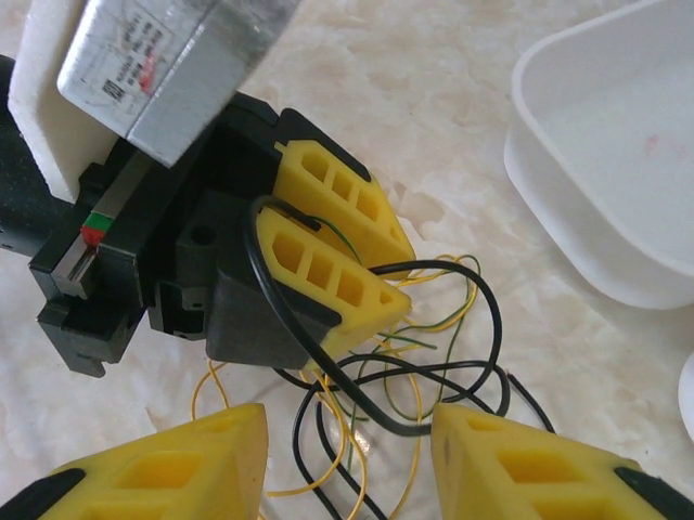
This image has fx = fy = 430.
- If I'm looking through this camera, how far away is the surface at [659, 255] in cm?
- 17.4 centimetres
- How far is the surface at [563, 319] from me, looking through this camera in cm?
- 23.2 centimetres
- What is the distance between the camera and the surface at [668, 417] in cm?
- 20.7 centimetres
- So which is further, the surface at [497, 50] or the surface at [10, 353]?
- the surface at [497, 50]
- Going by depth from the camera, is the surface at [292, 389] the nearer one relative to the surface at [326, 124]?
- yes
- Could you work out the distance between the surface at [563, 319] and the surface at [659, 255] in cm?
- 6.8 centimetres
